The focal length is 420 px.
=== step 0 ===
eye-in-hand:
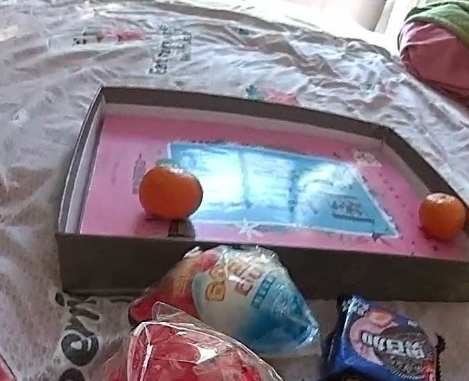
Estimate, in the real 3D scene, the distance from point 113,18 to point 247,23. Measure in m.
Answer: About 0.299 m.
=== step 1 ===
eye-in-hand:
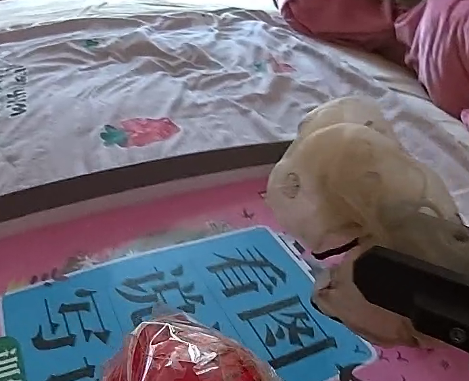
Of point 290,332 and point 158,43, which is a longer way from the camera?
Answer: Point 158,43.
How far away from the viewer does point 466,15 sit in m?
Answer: About 0.575 m.
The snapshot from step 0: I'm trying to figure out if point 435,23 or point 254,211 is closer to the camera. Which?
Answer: Point 254,211.
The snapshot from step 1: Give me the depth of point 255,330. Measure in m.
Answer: About 0.195 m.
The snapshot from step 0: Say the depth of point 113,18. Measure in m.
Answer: About 0.699 m.
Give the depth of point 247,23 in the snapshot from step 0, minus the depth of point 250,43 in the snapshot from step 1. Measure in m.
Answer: 0.205 m.
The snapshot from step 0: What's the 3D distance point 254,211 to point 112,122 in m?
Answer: About 0.166 m.
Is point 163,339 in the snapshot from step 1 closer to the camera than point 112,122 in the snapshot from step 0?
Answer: Yes.
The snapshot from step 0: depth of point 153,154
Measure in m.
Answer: About 0.333 m.
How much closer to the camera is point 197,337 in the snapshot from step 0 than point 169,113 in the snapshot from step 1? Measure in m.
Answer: 0.317 m.
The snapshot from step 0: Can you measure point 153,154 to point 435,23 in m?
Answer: About 0.998 m.
